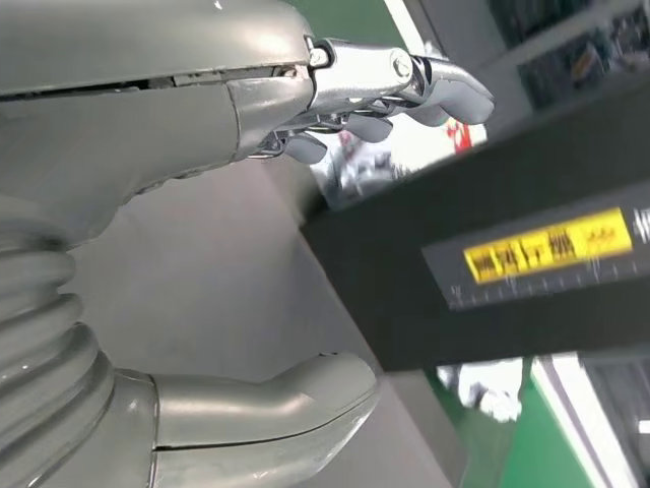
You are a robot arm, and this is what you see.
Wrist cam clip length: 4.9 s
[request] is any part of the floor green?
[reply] Yes, some of it.
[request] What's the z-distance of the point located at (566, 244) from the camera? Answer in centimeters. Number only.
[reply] 23.7
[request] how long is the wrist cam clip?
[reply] 4.9 s
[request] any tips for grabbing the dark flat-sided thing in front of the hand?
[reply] Line the thumb and fingers up on opposite sides of it and close slowly.
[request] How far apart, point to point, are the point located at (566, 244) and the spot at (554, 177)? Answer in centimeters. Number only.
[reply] 4.1
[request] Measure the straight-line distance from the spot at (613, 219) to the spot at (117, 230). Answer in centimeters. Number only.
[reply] 26.8
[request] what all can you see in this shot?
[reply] A silvery robot hand, a dark object with a yellow label, a grey surface, green and white flooring, and some blurry background clutter.
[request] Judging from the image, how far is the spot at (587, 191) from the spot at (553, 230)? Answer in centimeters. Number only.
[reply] 2.9
